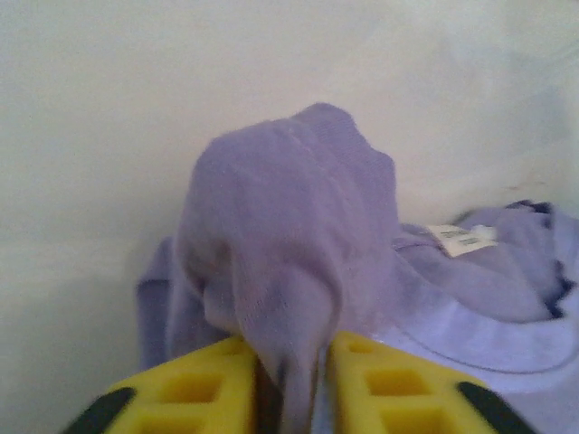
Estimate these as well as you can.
> I want to touch the t-shirt @ (289,208). How should I move, in my own frame? I need it in centimeters. Don't use digits.
Left by zero centimetres, then up by four centimetres, then forward by zero centimetres
